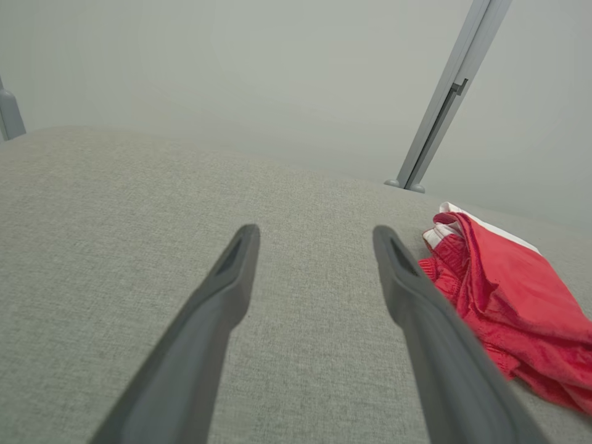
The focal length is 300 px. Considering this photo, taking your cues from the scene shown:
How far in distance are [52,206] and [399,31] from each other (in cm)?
60.6

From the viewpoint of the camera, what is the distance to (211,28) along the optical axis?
599 mm

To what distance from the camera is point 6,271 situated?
23.3 cm

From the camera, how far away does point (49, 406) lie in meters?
0.174

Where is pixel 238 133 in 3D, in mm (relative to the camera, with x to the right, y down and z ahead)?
(-134, -210, 724)

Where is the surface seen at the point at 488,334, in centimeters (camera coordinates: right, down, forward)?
(13.7, 8.1, 20.4)

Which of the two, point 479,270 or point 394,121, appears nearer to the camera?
point 479,270

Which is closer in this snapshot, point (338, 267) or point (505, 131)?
point (338, 267)

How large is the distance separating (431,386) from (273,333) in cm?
17.2

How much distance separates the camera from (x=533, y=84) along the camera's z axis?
22.21 inches

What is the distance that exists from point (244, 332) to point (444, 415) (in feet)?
0.594

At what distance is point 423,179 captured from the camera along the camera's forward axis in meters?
0.735

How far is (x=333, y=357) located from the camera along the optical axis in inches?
8.36

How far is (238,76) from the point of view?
646mm

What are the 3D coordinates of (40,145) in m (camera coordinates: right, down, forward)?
(-0.308, -0.093, 0.384)

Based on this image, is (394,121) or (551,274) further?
(394,121)

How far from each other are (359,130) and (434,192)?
0.850ft

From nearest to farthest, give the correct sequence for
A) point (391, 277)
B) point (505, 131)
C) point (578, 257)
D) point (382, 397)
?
point (391, 277) < point (382, 397) < point (578, 257) < point (505, 131)

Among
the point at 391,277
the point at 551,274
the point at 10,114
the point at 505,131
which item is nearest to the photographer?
the point at 391,277

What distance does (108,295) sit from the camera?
22.8 cm

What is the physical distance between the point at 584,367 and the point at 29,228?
1.438ft

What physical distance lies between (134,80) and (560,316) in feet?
2.703

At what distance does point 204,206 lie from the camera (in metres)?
0.320
